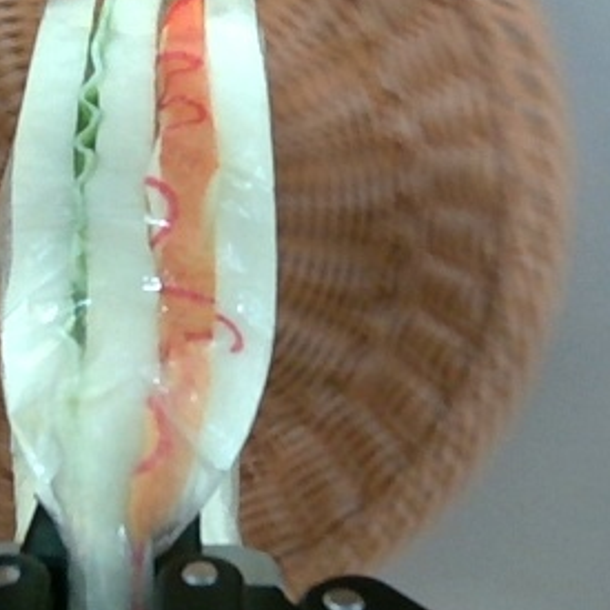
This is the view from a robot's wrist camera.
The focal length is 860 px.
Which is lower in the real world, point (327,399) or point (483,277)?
Point (327,399).
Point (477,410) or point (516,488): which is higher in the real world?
Point (477,410).
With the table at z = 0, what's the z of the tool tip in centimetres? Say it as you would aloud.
Fifteen centimetres.
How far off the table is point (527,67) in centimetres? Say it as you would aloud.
Six centimetres.
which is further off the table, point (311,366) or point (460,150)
Point (460,150).
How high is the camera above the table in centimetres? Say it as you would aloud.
Twenty-nine centimetres.
